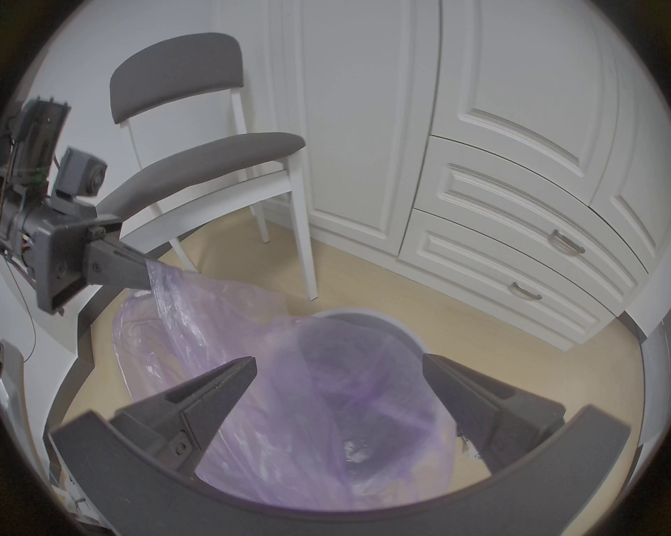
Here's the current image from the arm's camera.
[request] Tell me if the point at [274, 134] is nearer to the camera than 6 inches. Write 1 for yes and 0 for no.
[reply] 0
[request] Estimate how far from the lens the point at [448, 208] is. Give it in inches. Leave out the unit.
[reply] 15.1
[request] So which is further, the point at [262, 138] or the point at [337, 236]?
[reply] point at [337, 236]
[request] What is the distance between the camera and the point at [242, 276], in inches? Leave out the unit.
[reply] 24.7
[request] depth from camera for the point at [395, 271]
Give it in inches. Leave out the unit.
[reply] 24.8
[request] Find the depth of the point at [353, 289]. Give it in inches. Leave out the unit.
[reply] 23.2
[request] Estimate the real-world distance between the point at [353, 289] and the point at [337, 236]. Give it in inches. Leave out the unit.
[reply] 8.5
